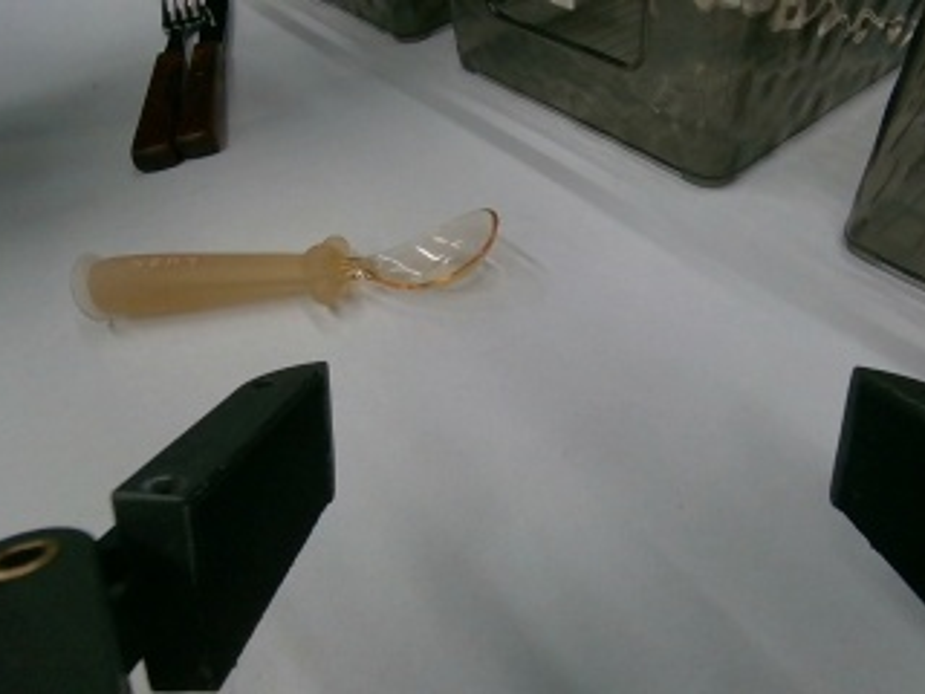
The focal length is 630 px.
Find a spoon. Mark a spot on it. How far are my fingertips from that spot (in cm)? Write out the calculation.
Where the fingertips would meet: pixel (569, 395), depth ≈ 11.2 cm
Spoon: pixel (174, 281), depth ≈ 18.9 cm
Ahead = object depth - fingertip depth = 18.9 - 11.2 = 7.7 cm
Right of the fingertips ≈ -11.3 cm
Down from the fingertips ≈ -2.8 cm
Distance = sqrt(ahead^2 + right^2 + down^2) = sqrt(7.7^2 + (-11.3)^2 + (-2.8)^2) = 14.0 cm
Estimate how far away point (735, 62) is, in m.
0.18
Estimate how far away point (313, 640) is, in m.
0.13
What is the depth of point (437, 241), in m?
0.21
